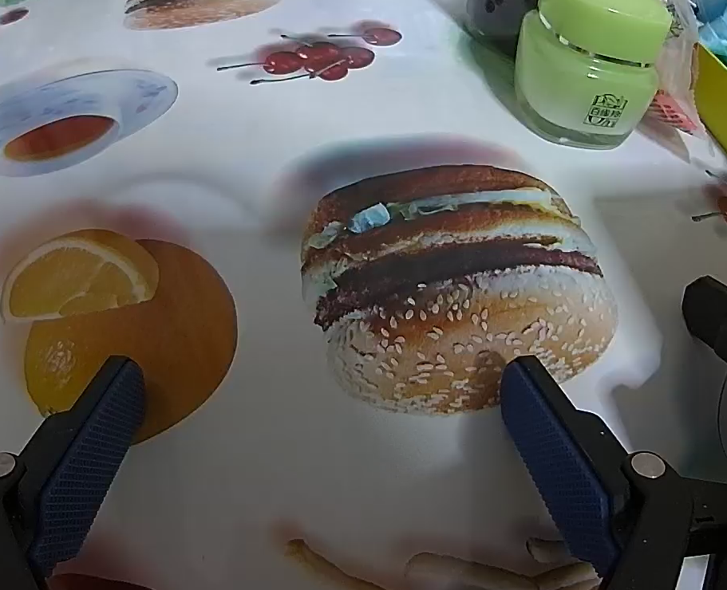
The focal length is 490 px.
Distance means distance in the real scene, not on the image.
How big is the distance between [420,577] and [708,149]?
0.705 ft

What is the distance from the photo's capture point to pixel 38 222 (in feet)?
0.460

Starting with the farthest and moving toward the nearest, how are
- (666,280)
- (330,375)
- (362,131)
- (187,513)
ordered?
(362,131)
(666,280)
(330,375)
(187,513)

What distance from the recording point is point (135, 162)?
0.156 meters

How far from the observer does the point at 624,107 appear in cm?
15.2

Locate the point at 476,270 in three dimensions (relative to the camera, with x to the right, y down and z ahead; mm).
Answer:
(33, -7, 142)

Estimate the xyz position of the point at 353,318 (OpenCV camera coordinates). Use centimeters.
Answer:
(-0.3, 0.6, 13.1)

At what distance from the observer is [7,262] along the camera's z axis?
0.429 feet

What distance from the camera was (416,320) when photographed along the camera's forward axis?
5.18 inches

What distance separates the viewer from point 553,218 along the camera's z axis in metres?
0.154

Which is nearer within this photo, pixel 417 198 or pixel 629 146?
pixel 417 198

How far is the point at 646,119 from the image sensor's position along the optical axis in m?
0.190

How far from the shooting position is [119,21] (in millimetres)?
212

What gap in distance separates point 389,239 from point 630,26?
10.9 cm

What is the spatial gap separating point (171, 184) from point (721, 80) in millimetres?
238

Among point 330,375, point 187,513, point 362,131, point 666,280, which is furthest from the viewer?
point 362,131

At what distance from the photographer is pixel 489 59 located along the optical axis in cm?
20.4

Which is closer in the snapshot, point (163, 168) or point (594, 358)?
point (594, 358)

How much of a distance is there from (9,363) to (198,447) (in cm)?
6.3

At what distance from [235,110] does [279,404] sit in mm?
115

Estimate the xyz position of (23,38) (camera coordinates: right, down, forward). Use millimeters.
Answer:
(-197, -144, 206)

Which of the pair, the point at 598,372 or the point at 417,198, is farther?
the point at 417,198

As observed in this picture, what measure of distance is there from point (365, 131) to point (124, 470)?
135 millimetres
